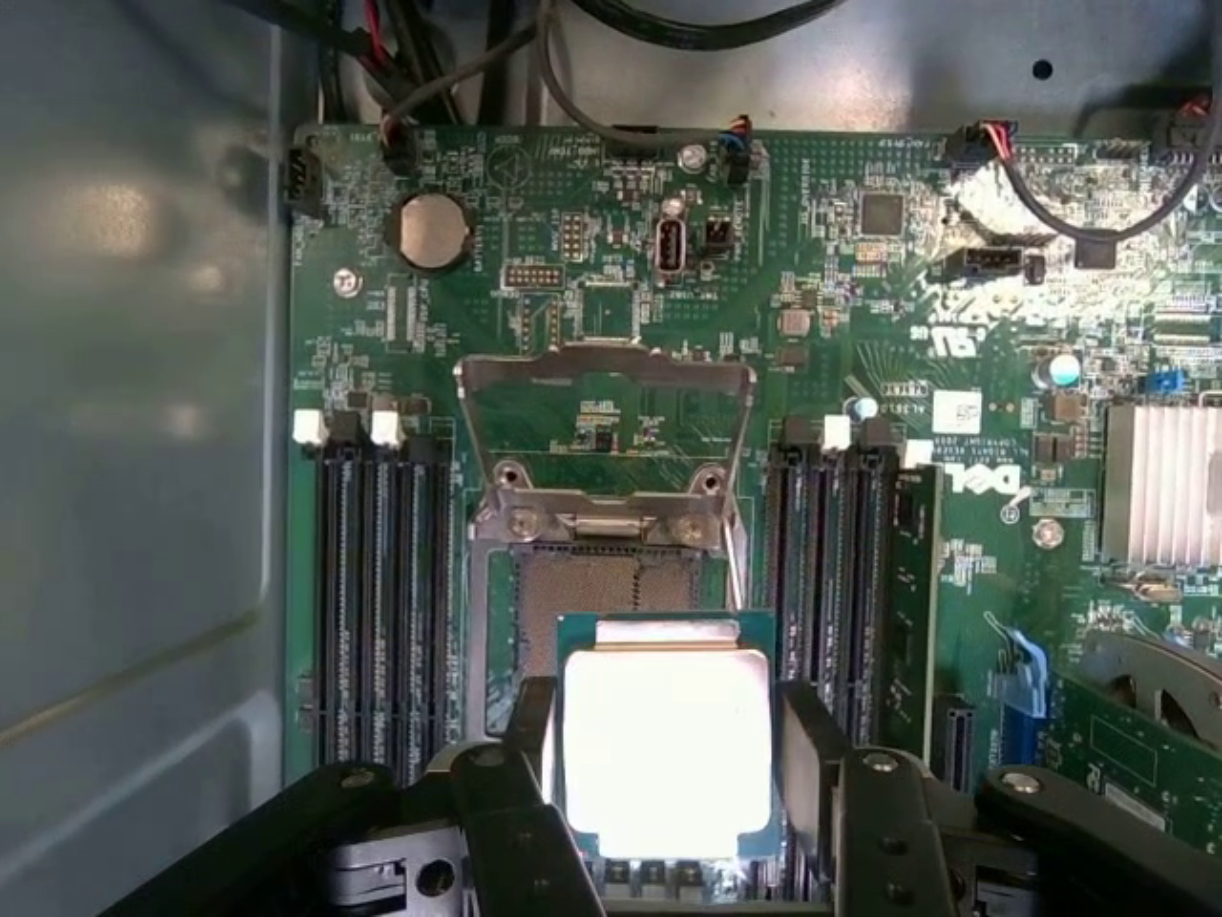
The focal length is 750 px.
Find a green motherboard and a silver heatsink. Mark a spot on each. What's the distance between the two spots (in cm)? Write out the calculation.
Green motherboard: pixel (804, 297), depth ≈ 20.5 cm
Silver heatsink: pixel (1165, 449), depth ≈ 19.3 cm
Difference across the image ≈ 10.1 cm
Depth difference = 20.5 − 19.3 = 1.2 cm
Distance = √(difference across the image² + depth difference²) = √(10.1² + 1.2²) = 10.2 cm
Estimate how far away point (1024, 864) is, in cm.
9.3
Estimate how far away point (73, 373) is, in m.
0.13
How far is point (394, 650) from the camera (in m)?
0.21
